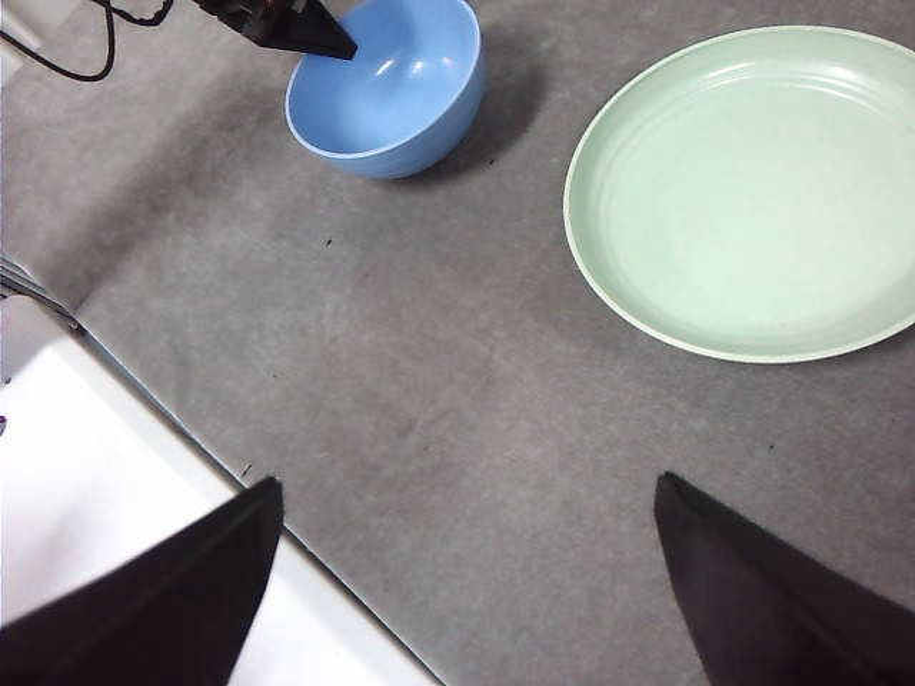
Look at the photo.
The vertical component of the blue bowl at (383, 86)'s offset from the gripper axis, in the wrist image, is 7.5 cm up.
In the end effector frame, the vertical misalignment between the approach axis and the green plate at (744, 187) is 2.2 cm up.
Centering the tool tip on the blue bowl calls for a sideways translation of 6.1 cm left.
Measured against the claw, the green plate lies right.
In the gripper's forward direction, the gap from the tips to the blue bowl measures 39.8 cm.
